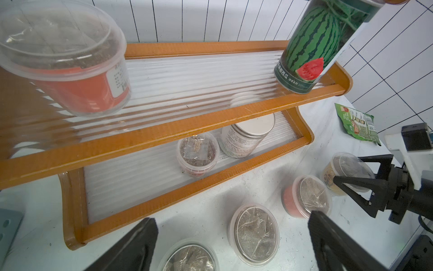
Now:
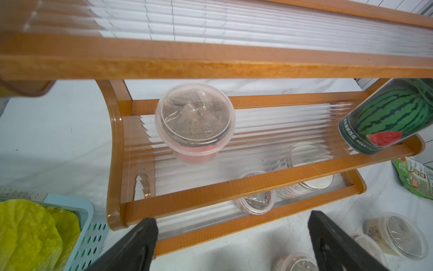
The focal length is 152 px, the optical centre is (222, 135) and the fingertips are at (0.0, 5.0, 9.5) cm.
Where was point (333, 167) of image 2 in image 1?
[266, 106]
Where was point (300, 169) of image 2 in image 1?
[231, 110]
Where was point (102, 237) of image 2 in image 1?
[5, 235]
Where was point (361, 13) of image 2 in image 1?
out of view
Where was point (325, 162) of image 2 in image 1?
[258, 103]
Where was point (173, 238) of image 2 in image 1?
[107, 219]
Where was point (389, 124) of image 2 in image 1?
[311, 51]
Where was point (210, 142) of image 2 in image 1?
[78, 58]
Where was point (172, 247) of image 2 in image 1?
[105, 228]
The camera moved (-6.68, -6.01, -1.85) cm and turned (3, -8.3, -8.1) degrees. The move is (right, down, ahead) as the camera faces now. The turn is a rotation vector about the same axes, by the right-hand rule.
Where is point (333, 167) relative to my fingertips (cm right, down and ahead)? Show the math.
Match in image 1: (266, 106)
Lens distortion: small, but non-square pixels can throw off triangulation
Depth ≈ 22.7 cm
Right of the camera ≈ 16.5 cm
Down from the camera ≈ 4.4 cm
Offset = (right, down, depth) − fingertips = (16.5, 4.4, 22.7) − (0.0, 5.0, 9.5) = (16.5, -0.6, 13.2) cm
Would the fingertips close on that exact spot? no
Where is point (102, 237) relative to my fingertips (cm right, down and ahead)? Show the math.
Match in image 1: (5, 235)
Lens distortion: small
With the camera's turn undone = (5, 235) rotated by (-3, 8.3, 8.1) degrees = (46, 202)
Shift in x = 46 − 102 = -56 px
Pixels from centre = 46 − 222 = -176 px
Depth = (focal length × move right − pixels from centre × move ahead) ÷ shift = (152 × (-6.68) − (-176) × (-1.85)) ÷ (-56) = (-1015.36 − 325.6) ÷ (-56) = -1340.96 ÷ (-56) = 23.9 cm
Right of the camera ≈ -18.9 cm
Down from the camera ≈ 15.0 cm
Offset = (right, down, depth) − fingertips = (-18.9, 15.0, 23.9) − (0.0, 5.0, 9.5) = (-18.9, 10.0, 14.4) cm
Would the fingertips close on that exact spot? no
